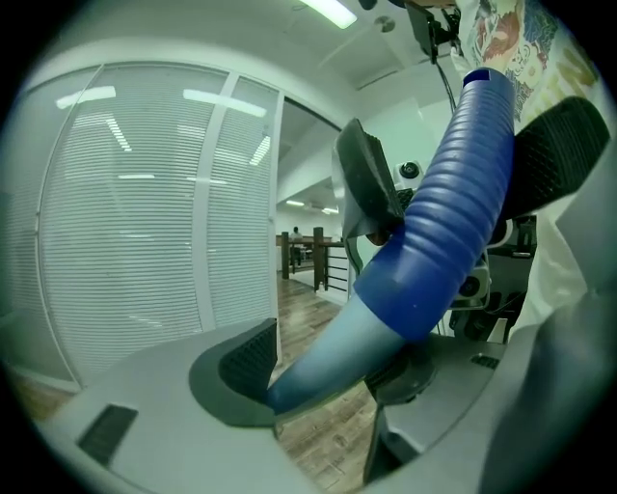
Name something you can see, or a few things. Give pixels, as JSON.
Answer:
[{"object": "handle", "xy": [453, 223]}]

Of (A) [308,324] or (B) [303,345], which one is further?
(A) [308,324]

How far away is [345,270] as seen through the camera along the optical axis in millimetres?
2470

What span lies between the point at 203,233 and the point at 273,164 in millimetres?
696

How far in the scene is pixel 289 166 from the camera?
3.515 m

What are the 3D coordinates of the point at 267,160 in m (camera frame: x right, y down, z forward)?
(-0.336, -0.646, 0.974)

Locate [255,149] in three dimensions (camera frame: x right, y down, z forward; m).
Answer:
(-0.413, -0.717, 0.912)

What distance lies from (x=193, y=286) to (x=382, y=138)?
2.031 meters

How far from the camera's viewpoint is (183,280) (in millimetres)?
678

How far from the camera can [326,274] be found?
2.771 m

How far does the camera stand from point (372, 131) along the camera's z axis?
1.285 m

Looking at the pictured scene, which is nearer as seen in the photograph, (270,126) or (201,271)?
(201,271)

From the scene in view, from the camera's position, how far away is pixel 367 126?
4.335 feet

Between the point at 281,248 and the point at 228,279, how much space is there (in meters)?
3.113

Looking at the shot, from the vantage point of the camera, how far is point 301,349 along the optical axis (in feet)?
4.200

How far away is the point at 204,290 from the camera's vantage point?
0.749 m

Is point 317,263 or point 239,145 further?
point 317,263

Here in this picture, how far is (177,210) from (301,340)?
1.601 meters
